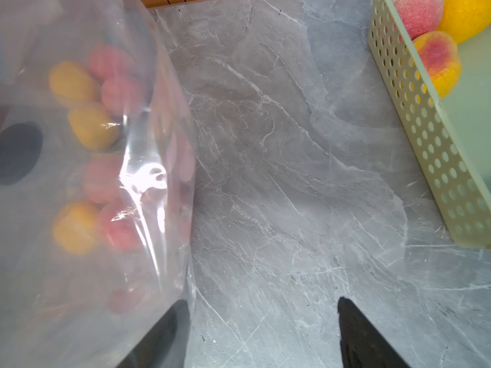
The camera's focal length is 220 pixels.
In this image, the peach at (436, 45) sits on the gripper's right.
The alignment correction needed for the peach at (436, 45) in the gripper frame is 7 inches right and 4 inches up.
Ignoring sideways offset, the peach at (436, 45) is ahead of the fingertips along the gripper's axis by 8 inches.
